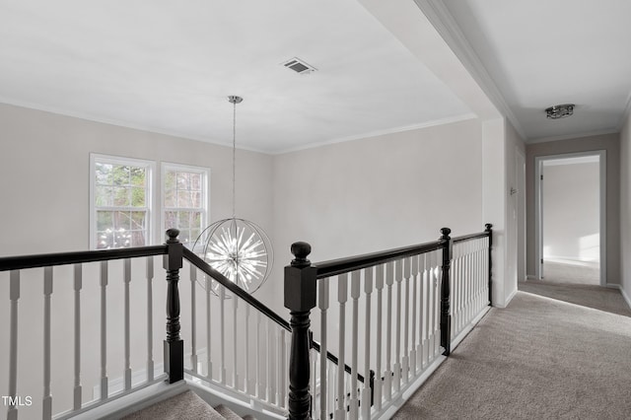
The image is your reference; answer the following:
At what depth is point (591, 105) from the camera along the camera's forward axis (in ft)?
12.1

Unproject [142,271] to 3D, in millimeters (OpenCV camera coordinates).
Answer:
(-2271, 809, 4352)

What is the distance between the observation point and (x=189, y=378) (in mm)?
2105

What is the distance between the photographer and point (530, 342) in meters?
2.73

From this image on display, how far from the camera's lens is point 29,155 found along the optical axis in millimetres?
3537

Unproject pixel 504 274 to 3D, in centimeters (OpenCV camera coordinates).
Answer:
(214, 73, 377)

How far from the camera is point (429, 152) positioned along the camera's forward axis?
4.48 metres

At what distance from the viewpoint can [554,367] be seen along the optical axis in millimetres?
2301

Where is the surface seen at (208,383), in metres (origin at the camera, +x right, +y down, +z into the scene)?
(-0.70, 1.13, 2.17)

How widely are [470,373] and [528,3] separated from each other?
2.31 meters

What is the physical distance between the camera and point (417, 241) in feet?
15.1

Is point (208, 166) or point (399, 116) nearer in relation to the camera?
point (399, 116)

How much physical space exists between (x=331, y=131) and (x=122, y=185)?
295 centimetres

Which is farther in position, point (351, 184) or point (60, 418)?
point (351, 184)

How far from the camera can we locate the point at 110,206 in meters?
4.23

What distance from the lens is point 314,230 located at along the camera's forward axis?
18.8 ft

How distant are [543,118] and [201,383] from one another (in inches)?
186

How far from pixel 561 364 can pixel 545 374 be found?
9.8 inches

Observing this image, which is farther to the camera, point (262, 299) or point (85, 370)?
point (262, 299)

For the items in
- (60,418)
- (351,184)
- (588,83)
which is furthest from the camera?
(351,184)

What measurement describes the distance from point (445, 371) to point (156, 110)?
3.87 m

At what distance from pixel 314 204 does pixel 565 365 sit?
402 cm

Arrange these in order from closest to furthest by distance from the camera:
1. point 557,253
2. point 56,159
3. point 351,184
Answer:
1. point 56,159
2. point 351,184
3. point 557,253
